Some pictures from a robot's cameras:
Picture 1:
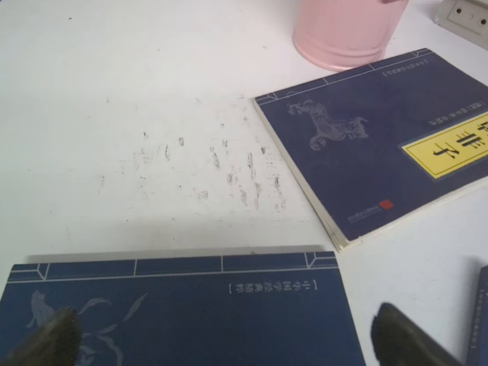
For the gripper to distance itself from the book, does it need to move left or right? Left.
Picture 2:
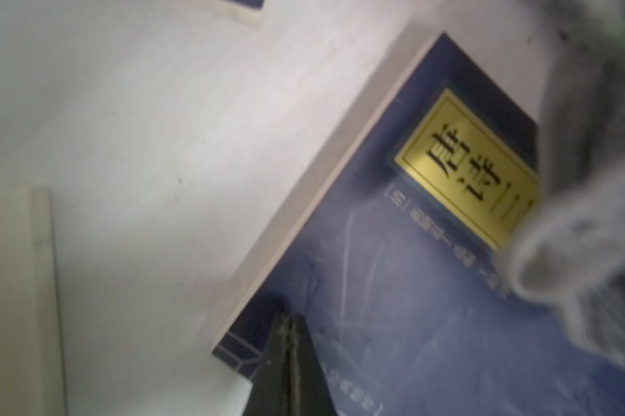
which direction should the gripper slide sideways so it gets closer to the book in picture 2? Right.
